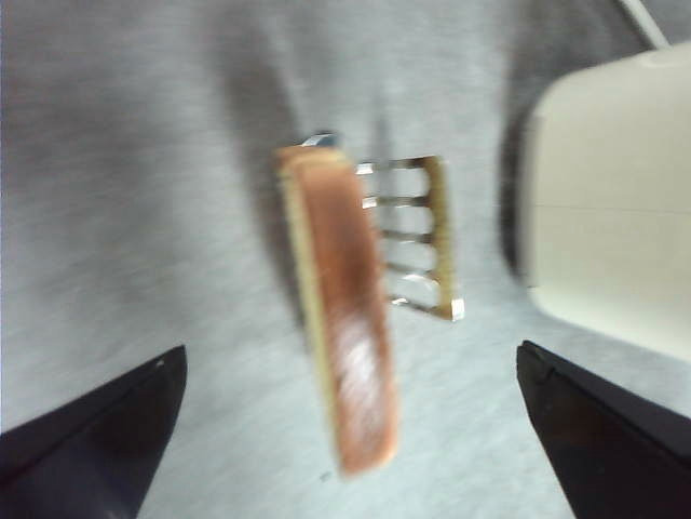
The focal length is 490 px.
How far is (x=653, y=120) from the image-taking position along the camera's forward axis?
21.1cm

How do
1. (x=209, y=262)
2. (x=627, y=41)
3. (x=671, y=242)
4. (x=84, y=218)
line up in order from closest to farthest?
1. (x=671, y=242)
2. (x=84, y=218)
3. (x=209, y=262)
4. (x=627, y=41)

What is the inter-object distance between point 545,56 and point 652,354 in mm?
238

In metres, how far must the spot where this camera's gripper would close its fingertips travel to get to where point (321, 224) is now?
0.040

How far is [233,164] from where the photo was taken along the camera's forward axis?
25.0cm

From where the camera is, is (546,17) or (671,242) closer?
(671,242)

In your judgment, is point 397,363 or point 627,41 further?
point 627,41

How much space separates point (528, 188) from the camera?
0.920ft

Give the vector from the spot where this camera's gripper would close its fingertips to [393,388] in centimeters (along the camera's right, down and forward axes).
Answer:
(1.1, 0.7, 1.8)

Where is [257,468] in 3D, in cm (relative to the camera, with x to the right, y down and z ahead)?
(-5.4, 11.7, 27.5)

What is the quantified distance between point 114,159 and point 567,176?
0.223 meters

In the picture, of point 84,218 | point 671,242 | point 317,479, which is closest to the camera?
point 671,242

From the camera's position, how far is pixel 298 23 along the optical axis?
25.2 centimetres

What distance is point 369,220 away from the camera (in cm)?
13.3

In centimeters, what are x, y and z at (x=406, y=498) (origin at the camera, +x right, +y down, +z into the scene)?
(3.4, 15.2, 31.4)

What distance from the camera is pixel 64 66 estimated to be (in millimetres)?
219

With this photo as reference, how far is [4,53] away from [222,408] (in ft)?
0.637

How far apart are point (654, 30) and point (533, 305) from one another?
196 mm

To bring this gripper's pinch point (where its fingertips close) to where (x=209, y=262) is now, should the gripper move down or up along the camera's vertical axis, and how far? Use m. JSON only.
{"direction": "up", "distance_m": 0.029}

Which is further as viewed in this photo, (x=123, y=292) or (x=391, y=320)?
(x=391, y=320)

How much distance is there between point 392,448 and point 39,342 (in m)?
0.180

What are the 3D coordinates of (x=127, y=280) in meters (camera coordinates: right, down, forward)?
(-0.110, 0.010, 0.239)

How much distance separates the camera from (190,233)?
9.71 inches

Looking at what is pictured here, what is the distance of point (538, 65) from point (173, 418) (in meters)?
0.290

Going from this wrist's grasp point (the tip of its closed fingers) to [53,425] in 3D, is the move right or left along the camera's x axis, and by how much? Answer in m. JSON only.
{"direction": "left", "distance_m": 0.055}

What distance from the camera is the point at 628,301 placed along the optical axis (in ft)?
0.758

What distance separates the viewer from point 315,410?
0.283 meters
